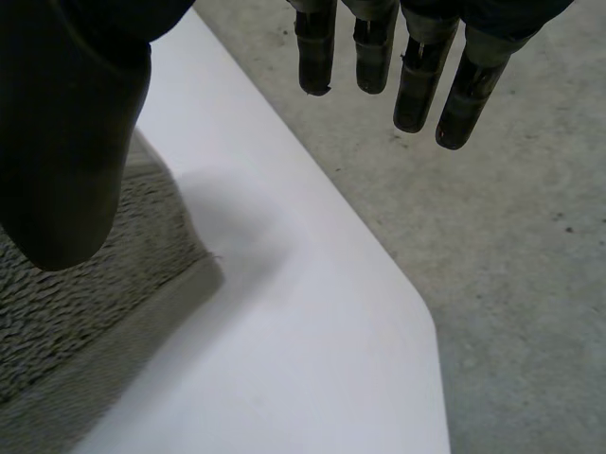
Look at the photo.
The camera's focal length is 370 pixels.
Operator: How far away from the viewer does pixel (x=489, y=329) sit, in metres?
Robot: Maybe 0.546 m.
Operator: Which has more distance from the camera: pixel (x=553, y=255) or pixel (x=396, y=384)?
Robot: My answer is pixel (x=553, y=255).
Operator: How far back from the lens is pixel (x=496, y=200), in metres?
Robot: About 0.491 m from the camera.
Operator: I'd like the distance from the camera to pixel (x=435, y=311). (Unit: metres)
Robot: Maybe 0.559 m.
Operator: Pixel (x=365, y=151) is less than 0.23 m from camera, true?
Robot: Nope.
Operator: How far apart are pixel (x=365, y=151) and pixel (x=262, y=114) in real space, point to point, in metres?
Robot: Close to 0.149 m.
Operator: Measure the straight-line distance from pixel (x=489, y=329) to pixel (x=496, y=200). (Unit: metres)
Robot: About 0.197 m.
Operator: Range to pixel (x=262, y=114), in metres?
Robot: About 0.477 m from the camera.
